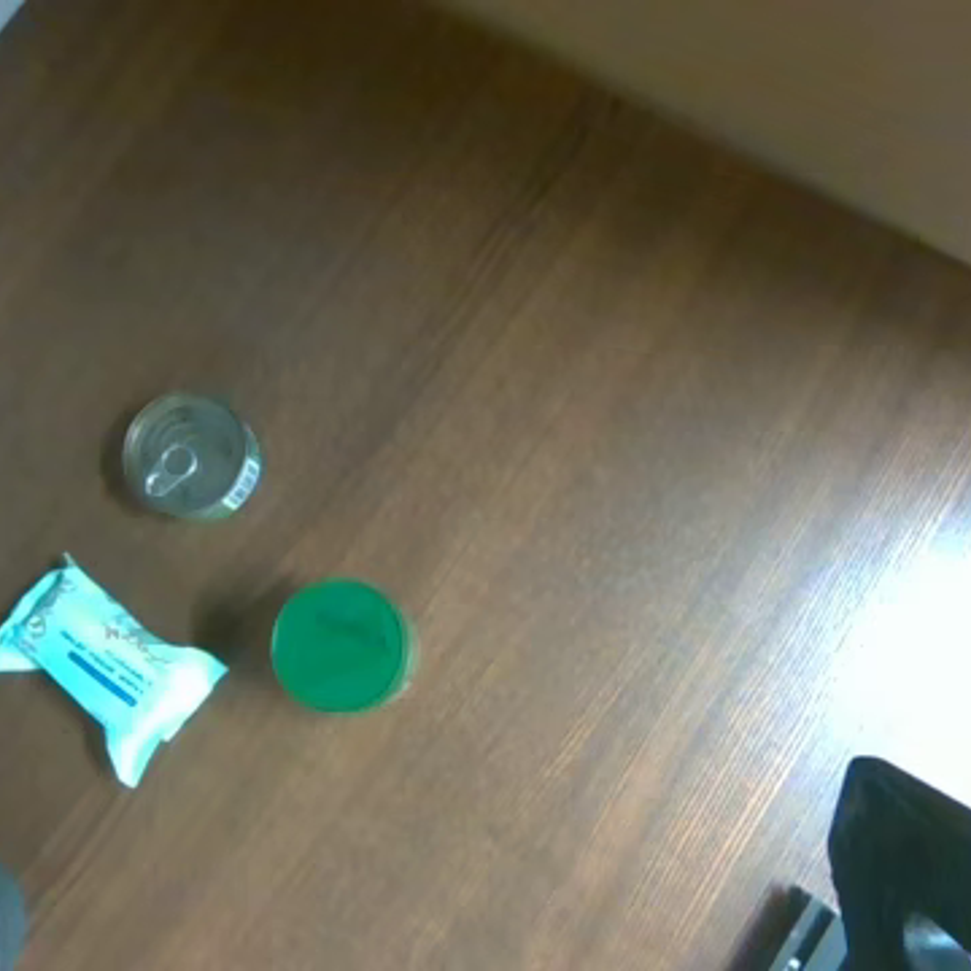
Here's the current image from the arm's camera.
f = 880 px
Question: If the arm jogs its gripper a bit to the left in the camera image, does that move it toward or away from the packet at (136, 678)?
A. toward
B. away from
Answer: A. toward

Question: If the packet at (136, 678) swapped spots with whatever lies at the centre of the frame, would the centre item head right or left?
A. left
B. right
Answer: A. left

